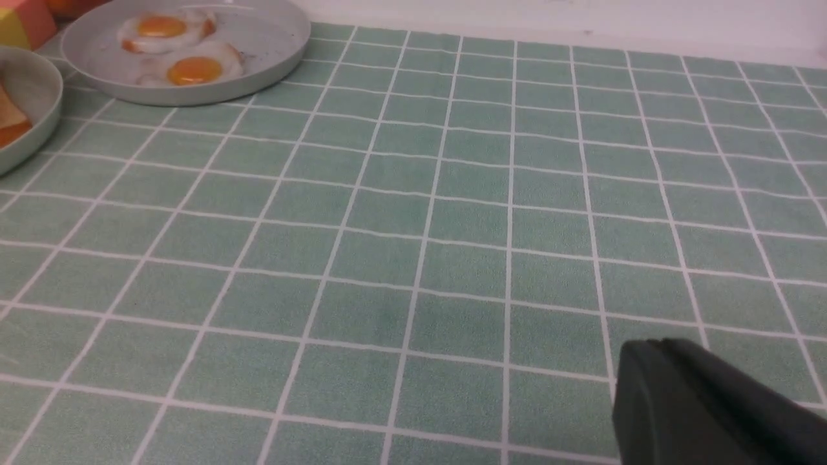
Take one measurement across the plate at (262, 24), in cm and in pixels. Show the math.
True size ≈ 18.0 cm
Edges: (62, 53), (303, 53)
Apparent size = 303 - 62 = 241 px
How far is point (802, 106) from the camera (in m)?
0.459
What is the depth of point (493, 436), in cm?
24.6
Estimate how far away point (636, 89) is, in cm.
47.0
